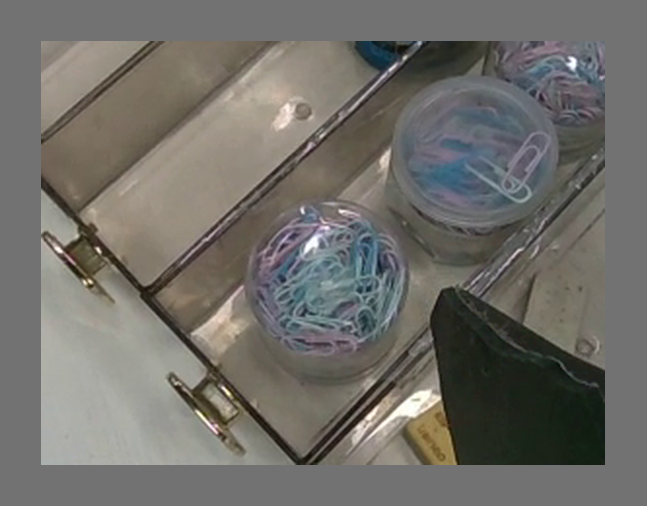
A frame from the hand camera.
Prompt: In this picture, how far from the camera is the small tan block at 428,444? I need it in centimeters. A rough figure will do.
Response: 29

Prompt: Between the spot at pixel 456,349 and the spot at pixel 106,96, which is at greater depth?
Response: spot at pixel 106,96

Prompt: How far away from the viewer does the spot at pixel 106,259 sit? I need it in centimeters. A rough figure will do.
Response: 30

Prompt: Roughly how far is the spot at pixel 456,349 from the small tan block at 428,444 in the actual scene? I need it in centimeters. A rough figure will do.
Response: 16

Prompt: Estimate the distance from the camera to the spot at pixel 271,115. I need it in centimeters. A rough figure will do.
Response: 36

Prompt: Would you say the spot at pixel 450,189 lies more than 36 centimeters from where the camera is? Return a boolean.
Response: false

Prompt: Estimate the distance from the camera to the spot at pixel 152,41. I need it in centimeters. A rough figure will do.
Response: 30

